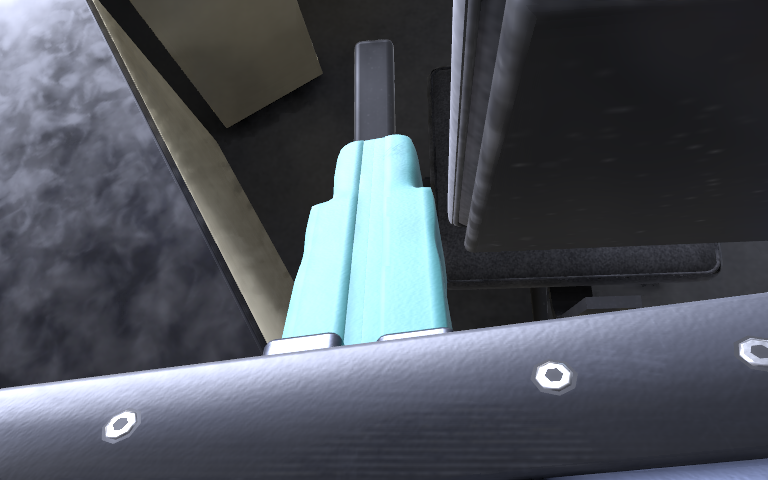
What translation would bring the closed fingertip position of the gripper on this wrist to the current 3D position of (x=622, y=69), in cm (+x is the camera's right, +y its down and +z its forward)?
(9.1, -4.5, 5.7)

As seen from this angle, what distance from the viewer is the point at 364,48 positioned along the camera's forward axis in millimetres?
821

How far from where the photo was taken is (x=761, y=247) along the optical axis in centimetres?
132.5

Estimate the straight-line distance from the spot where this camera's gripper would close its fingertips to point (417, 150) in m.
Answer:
1.372

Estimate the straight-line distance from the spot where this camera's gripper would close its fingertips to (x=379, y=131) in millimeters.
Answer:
638

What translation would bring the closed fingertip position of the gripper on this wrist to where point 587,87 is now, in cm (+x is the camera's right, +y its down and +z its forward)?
(8.3, -4.2, 7.0)

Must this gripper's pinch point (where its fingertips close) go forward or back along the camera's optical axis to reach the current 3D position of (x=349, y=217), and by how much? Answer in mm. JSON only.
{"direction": "back", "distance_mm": 37}

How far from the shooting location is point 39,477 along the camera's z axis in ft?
0.202

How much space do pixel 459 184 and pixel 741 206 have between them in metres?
0.205

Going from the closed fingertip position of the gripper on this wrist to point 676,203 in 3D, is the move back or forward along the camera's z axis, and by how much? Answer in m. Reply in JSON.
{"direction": "forward", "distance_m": 0.237}

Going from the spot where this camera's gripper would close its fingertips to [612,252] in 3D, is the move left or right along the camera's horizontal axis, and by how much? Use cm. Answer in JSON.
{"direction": "right", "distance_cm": 37.4}

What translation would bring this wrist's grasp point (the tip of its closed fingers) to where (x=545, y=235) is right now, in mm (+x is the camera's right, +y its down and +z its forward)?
(142, 15, 328)

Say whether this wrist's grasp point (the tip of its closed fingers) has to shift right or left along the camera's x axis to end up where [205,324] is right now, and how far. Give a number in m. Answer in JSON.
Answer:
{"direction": "left", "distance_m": 0.160}

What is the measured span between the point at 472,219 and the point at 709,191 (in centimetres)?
16.3

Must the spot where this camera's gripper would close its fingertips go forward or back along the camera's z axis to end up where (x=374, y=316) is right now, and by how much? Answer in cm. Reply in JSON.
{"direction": "back", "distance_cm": 6.1}

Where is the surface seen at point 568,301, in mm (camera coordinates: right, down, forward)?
(317, 106, 941)

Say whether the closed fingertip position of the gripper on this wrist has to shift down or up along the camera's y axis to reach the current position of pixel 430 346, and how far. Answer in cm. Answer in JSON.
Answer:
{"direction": "down", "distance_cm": 3.2}

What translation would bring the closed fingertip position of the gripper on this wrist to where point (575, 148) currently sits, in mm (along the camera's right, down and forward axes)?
(100, -28, 133)

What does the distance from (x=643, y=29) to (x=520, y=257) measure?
750mm

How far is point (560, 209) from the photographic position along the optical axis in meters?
0.398
